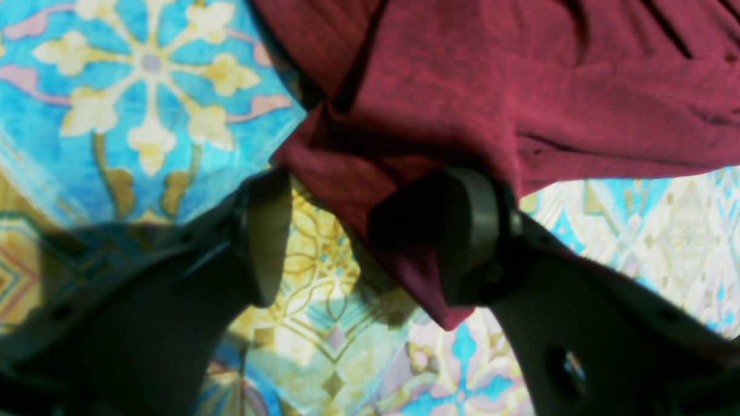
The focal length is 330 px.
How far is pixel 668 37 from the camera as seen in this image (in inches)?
7.12

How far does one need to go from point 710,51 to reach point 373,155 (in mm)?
232

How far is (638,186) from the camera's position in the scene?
181 mm

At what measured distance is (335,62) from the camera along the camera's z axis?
0.360 feet

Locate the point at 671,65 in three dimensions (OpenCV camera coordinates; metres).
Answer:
(0.170, -0.080, 0.179)

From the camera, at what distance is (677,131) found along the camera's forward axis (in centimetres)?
17.9

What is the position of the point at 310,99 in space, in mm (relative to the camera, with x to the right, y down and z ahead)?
(-21, -38, 115)

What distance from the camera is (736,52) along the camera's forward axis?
0.681 feet

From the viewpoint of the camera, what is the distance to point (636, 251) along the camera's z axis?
183mm

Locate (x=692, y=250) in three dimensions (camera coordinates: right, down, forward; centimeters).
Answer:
(20.6, 2.7, 20.2)

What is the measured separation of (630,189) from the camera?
179 millimetres

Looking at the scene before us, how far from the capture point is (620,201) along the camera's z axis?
0.18 metres

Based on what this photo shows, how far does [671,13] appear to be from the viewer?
177 millimetres
